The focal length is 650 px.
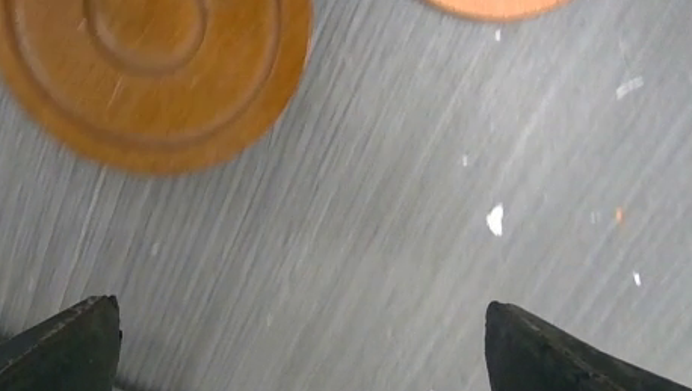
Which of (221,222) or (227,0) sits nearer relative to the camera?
(227,0)

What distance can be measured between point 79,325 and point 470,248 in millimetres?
166

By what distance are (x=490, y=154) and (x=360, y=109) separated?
5.0cm

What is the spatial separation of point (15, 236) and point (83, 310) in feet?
0.463

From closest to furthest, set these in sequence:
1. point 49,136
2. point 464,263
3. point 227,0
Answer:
1. point 227,0
2. point 49,136
3. point 464,263

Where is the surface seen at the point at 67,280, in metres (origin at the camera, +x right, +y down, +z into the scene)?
(-0.112, 0.034, 0.253)

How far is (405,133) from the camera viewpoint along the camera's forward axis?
0.783 ft

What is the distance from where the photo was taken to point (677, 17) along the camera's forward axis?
0.229 meters

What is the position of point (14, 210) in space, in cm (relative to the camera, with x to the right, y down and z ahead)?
(-12.7, 0.6, 24.3)

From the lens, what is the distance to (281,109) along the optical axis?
0.733 feet

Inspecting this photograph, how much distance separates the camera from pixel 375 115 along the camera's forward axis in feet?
0.774

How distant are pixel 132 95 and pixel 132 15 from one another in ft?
0.086

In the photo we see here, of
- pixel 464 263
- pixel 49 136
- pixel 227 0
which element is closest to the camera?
pixel 227 0

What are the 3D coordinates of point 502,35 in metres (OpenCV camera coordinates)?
(0.053, -0.054, 0.228)

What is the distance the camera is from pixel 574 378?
0.329ft

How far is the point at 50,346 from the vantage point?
10.8 cm

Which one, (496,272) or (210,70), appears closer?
(210,70)

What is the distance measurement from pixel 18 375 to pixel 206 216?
0.500ft

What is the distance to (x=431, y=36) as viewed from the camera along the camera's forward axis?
228mm

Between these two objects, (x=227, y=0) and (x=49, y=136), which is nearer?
(x=227, y=0)

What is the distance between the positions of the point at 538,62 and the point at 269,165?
0.331ft

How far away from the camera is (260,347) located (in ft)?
0.875

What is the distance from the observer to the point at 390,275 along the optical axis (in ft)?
0.845
